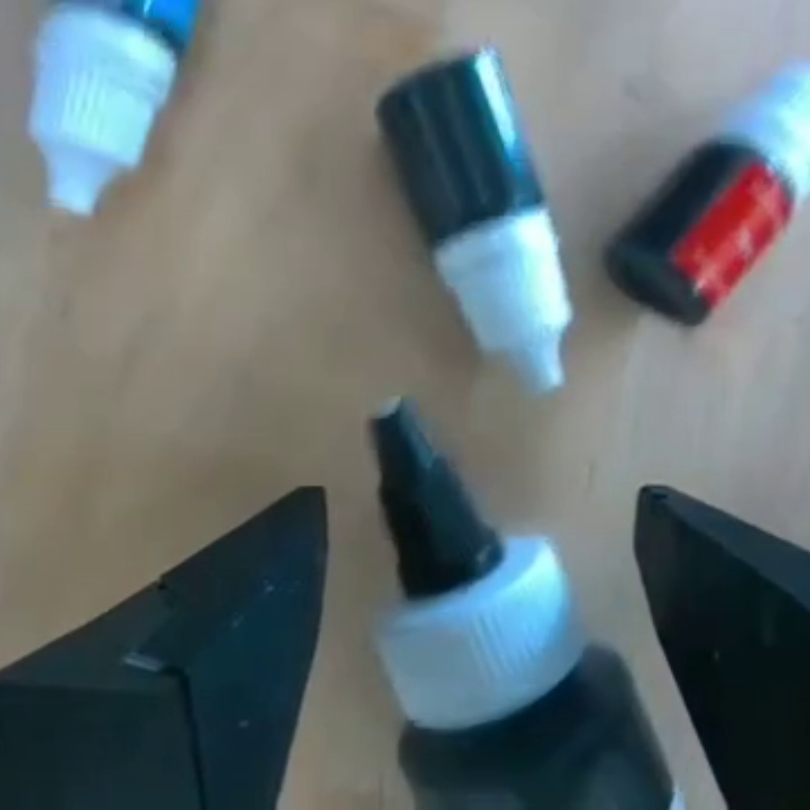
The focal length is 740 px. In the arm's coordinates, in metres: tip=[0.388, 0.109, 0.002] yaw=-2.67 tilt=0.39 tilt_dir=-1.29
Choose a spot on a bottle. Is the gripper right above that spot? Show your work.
Bottle: pixel (698, 235)
Where the gripper would land: (501, 525)
Gap right in the image ≈ 0.027 m
Gap up in the image ≈ 0.042 m
Image right, in the arm's axes = (cos(yaw), sin(yaw)) = (cos(-2.67), sin(-2.67)) = (-0.891, -0.454)
Image up, in the arm's axes = (-sin(yaw), cos(yaw)) = (0.454, -0.891)
Move = gap right * image right + gap up * image up = 0.027 * (-0.891, -0.454) + 0.042 * (0.454, -0.891) = (-0.005, -0.050) m
New position = tip + move = (0.388, 0.109) + (-0.005, -0.050) = (0.383, 0.059) m
Length of the move = sqrt((-0.005)^2 + (-0.050)^2) = 0.050 m
Lined up (within 0.02 m)? 0.050 >= 0.02, so no
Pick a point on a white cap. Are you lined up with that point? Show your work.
White cap: pixel (104, 59)
Where the gripper would land: (501, 525)
Gap right in the image ≈ -0.053 m
Gap up in the image ≈ 0.063 m
Image right, in the arm's axes = (cos(yaw), sin(yaw)) = (cos(-2.67), sin(-2.67)) = (-0.891, -0.454)
Image up, in the arm's axes = (-sin(yaw), cos(yaw)) = (0.454, -0.891)
Move = gap right * image right + gap up * image up = -0.053 * (-0.891, -0.454) + 0.063 * (0.454, -0.891) = (0.076, -0.032) m
New position = tip + move = (0.388, 0.109) + (0.076, -0.032) = (0.464, 0.077) m
Length of the move = sqrt(0.076^2 + (-0.032)^2) = 0.082 m
Lined up (within 0.02 m)? 0.082 >= 0.02, so no
